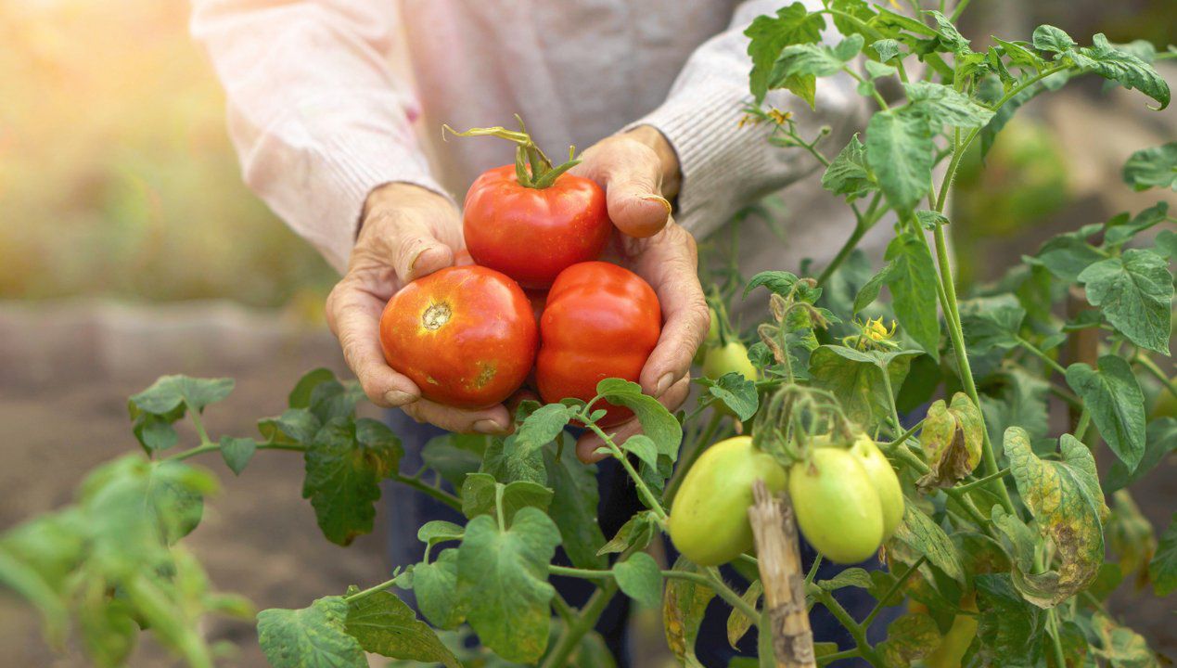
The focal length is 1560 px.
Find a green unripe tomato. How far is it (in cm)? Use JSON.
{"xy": [721, 501], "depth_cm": 61.3}
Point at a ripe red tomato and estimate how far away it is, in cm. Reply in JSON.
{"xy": [595, 332], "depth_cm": 77.5}
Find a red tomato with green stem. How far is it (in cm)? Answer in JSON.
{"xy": [532, 214], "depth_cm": 81.0}
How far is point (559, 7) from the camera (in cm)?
102.2
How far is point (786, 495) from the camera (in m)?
0.612
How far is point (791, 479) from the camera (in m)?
0.607
